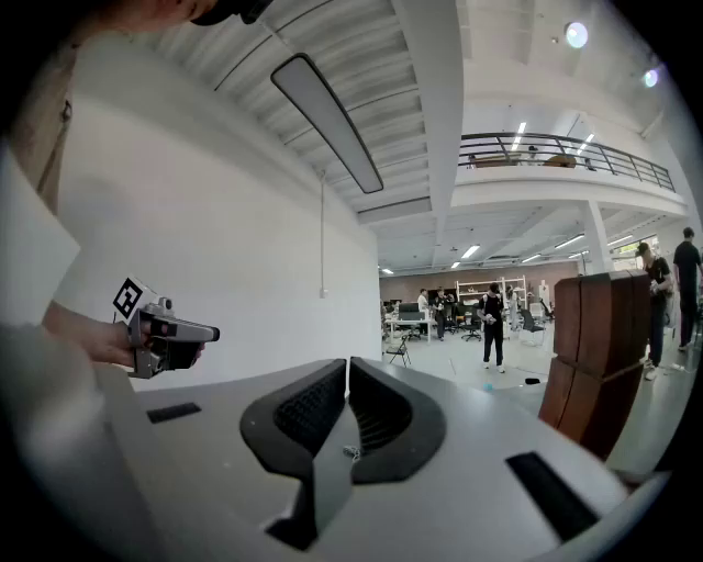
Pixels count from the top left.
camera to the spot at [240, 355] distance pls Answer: Roughly 75 centimeters.
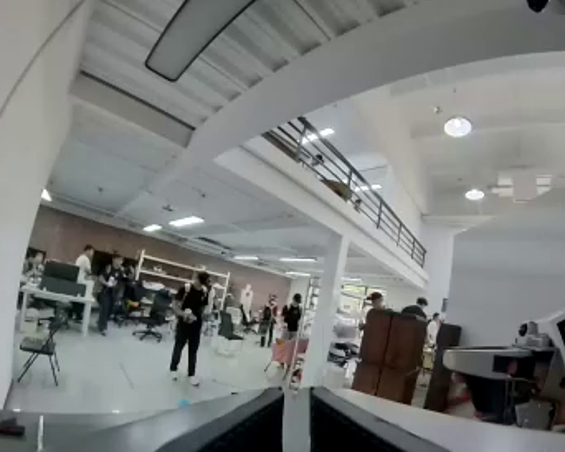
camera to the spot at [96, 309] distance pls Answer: Roughly 547 centimeters.
